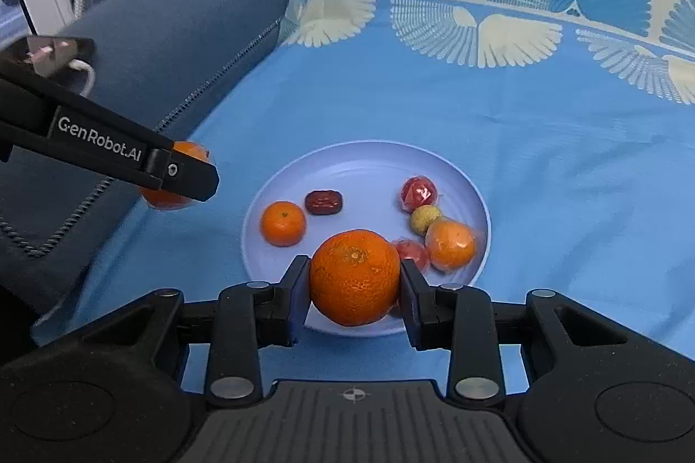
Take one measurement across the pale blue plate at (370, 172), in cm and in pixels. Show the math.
Actual span ≈ 19.9 cm
Edges: (247, 210), (488, 213)
Apparent span = √((488 − 247)² + (213 − 210)²) = 241 px
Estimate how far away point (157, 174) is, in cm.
12.6
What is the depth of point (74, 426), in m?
0.040
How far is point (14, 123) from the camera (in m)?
0.081
